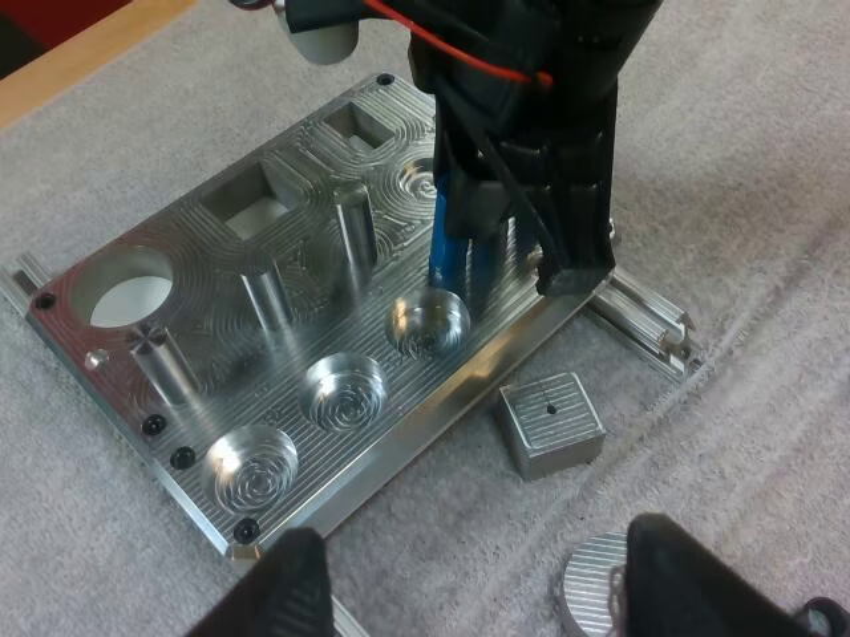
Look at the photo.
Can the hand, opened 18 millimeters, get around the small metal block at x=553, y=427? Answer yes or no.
No.
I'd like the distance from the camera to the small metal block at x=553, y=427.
38.0 centimeters.
